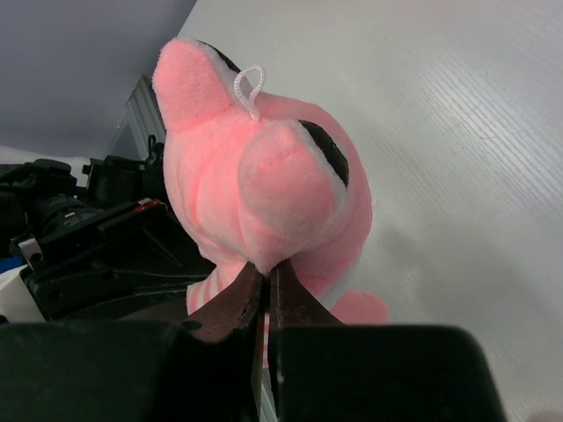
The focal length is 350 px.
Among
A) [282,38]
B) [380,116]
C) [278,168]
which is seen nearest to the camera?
[278,168]

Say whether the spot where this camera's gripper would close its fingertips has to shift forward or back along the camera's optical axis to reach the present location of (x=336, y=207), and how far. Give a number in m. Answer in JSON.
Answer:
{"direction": "back", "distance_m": 0.035}

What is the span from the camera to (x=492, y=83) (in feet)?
1.001

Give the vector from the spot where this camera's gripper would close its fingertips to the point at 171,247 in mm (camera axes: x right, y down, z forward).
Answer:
(-74, 5, 99)

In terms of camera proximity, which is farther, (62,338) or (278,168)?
(278,168)

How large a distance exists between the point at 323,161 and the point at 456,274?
0.261 metres

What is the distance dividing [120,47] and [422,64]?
601 millimetres

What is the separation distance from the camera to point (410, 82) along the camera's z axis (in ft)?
1.164

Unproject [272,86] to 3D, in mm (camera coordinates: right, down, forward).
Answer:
(-16, -178, 486)

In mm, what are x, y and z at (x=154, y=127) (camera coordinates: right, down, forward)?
(-259, -172, 696)

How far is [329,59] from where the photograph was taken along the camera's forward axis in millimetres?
424

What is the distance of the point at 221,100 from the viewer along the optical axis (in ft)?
0.421

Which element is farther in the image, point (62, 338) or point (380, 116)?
point (380, 116)

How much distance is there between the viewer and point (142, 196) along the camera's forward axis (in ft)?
1.909

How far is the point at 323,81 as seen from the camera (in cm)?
42.8

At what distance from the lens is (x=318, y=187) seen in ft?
0.350

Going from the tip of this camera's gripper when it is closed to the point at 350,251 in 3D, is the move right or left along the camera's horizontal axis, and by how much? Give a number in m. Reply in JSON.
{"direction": "right", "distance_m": 0.034}

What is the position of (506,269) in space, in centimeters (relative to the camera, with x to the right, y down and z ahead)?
(18.6, 4.7, 28.8)

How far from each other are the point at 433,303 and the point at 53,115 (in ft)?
2.660

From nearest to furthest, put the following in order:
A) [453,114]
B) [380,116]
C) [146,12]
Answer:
[453,114]
[380,116]
[146,12]

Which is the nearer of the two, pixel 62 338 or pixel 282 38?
pixel 62 338

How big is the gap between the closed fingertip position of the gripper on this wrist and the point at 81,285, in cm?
14.1

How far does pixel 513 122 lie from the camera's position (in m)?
0.292

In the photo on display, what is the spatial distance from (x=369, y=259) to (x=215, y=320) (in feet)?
1.028

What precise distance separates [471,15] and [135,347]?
15.66 inches

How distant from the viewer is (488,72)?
307mm

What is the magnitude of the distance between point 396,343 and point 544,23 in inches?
14.36
